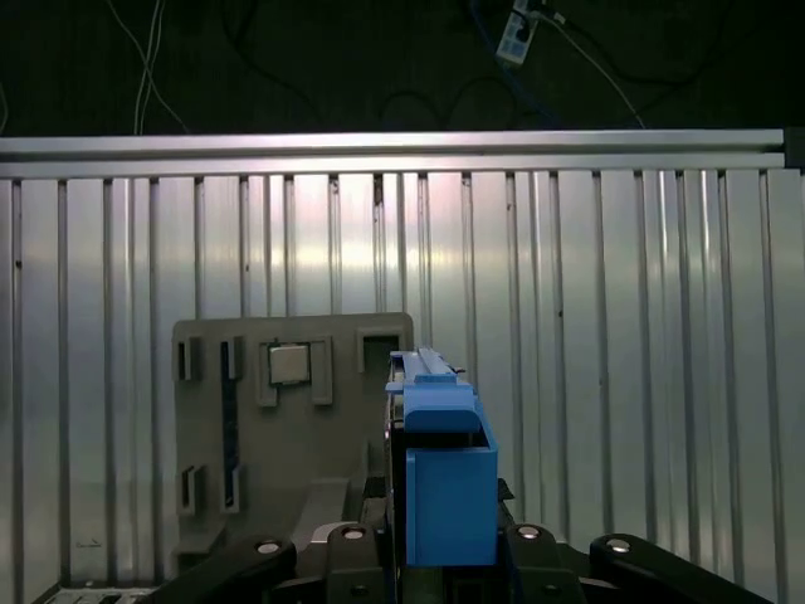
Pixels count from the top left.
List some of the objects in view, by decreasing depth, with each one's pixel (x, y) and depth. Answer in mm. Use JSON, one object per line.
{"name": "white power strip", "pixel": [511, 49], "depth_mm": 1309}
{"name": "gray plastic board", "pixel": [279, 422], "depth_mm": 431}
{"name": "silver metal block", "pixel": [288, 364], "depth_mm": 425}

